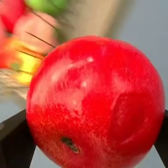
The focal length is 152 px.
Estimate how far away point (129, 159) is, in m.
0.071
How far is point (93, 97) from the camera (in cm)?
6.3
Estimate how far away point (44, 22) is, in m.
0.263
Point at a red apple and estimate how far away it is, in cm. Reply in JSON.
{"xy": [96, 103], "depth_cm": 6.3}
